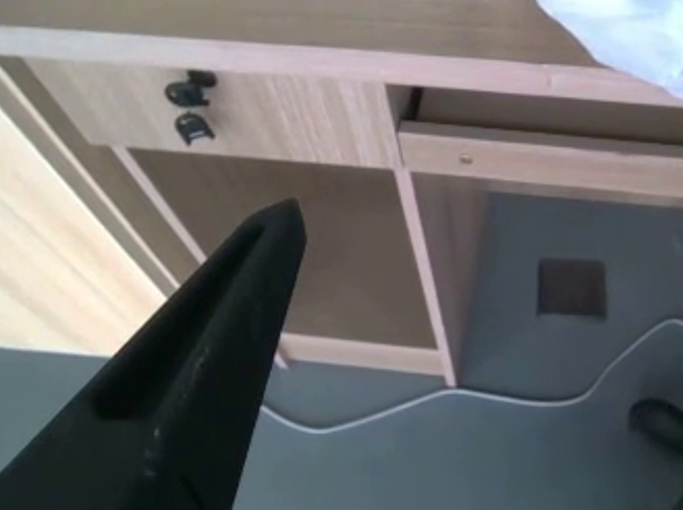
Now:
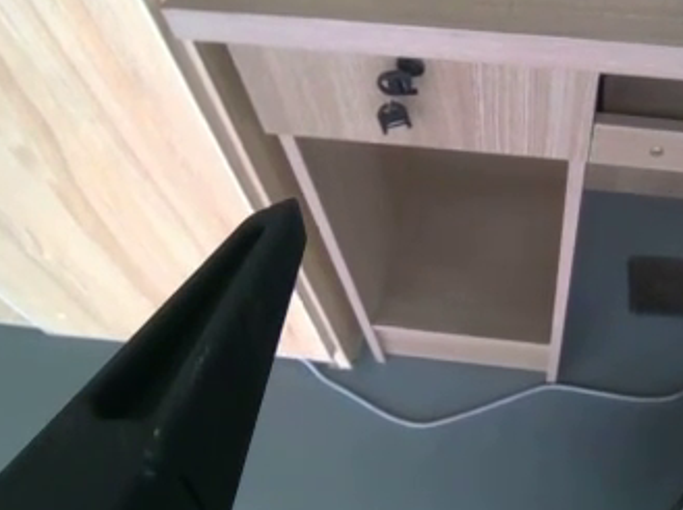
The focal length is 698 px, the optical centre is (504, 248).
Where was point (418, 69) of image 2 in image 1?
[210, 81]
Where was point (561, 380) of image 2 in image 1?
[461, 384]
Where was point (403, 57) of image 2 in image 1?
[192, 69]
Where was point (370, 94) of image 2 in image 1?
[167, 106]
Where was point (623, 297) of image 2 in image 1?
[532, 300]
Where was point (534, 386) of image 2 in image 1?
[434, 391]
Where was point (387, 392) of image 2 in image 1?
[281, 398]
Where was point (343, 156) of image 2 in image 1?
[204, 164]
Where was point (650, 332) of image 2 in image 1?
[555, 336]
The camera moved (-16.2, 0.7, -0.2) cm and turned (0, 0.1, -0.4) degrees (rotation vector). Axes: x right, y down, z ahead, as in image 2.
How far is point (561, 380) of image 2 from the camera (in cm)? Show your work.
Same point in image 1: (461, 384)
Lens distortion: small
With the camera's turn undone = (461, 384) rotated by (0, -0.1, 0.4) degrees = (459, 384)
Disparity in x = 459 - 561 = -102 px
Pixels from centre = 459 - 504 = -45 px
Depth = (focal length * move right - pixels from centre * move ahead) / disparity = (698 * (-16.2) - (-45) * (-0.2)) / (-102) = (-11307.6 - 9) / (-102) = -11316.6 / (-102) = 110.9 cm
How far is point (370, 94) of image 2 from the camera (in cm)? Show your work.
Same point in image 1: (167, 106)
Lens distortion: small
With the camera's turn undone = (167, 106) rotated by (0, -0.1, 0.4) degrees = (166, 104)
Disparity in x = 166 - 370 = -204 px
Pixels from centre = 166 - 504 = -338 px
Depth = (focal length * move right - pixels from centre * move ahead) / disparity = (698 * (-16.2) - (-338) * (-0.2)) / (-204) = (-11307.6 - 67.6) / (-204) = -11375.2 / (-204) = 55.8 cm
